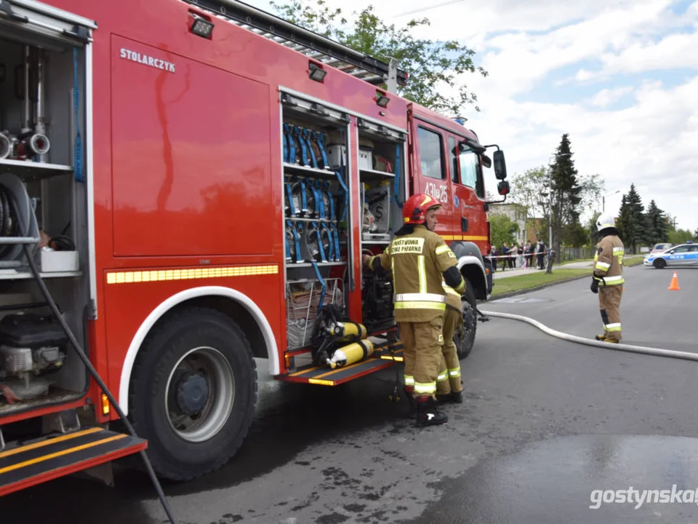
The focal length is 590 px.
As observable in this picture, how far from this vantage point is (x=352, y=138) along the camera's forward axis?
212 inches

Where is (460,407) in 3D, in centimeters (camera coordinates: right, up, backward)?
(104, -135, -549)

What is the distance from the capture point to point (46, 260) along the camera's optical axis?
2.99 metres

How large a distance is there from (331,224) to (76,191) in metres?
2.58

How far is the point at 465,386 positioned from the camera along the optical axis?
6.26 meters

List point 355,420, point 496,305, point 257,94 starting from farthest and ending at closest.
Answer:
point 496,305, point 355,420, point 257,94

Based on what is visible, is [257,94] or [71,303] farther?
[257,94]

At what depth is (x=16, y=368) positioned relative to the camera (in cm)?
291

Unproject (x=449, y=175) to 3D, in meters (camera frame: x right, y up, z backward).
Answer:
(1.22, 1.05, -7.14)

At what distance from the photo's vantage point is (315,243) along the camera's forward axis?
5.24 meters

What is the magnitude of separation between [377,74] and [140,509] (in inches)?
198

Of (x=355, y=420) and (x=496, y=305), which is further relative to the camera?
(x=496, y=305)

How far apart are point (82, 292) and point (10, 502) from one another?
1.41m

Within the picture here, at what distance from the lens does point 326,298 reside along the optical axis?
17.3 feet

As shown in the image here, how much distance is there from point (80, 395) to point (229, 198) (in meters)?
1.57

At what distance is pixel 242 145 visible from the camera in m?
4.14

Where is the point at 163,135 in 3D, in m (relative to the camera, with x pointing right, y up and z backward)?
(-1.12, 0.77, -3.56)

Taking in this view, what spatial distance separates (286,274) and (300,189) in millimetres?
748

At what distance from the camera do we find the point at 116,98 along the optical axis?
3.30 meters

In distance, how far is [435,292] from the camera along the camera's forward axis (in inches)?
197

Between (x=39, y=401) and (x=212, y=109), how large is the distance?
206cm

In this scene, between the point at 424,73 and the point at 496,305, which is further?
the point at 424,73

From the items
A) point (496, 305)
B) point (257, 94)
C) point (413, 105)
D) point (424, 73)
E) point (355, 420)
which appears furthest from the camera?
point (424, 73)
